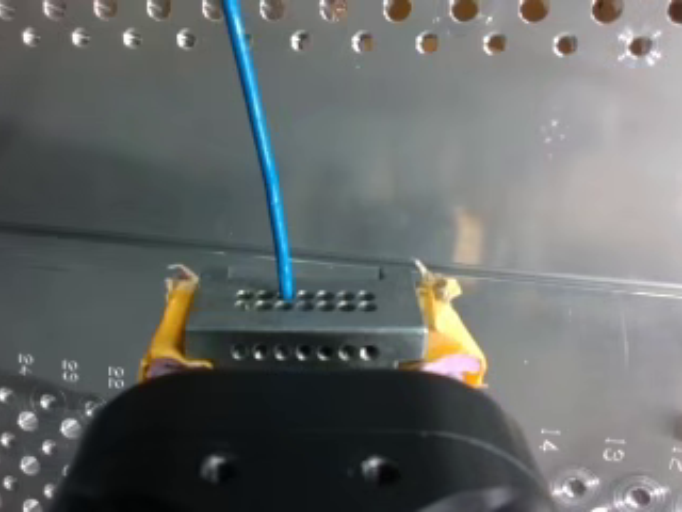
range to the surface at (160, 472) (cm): 7.0
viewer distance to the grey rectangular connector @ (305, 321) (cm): 11.4
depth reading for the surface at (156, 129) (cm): 22.6
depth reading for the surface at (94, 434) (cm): 7.9
